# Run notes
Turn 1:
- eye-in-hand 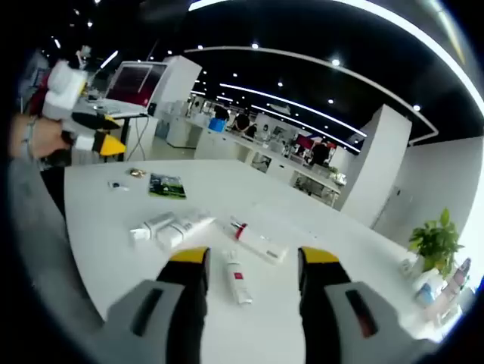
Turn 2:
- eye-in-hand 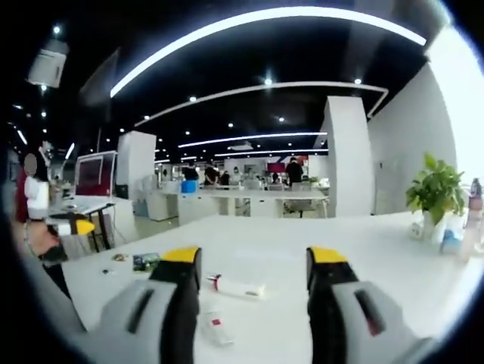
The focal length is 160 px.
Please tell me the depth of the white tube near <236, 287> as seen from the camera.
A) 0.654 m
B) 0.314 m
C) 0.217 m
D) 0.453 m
B)
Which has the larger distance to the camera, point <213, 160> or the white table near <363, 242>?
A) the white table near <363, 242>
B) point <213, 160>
B)
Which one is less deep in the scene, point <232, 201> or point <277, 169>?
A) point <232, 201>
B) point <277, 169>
A)
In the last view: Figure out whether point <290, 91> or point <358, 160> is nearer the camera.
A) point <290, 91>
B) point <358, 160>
B)
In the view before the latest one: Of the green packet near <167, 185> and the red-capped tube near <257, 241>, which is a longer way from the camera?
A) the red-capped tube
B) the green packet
B)
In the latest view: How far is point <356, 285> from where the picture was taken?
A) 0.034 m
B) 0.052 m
B)
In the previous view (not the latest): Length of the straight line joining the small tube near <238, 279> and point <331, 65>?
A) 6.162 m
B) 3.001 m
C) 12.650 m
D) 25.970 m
B)
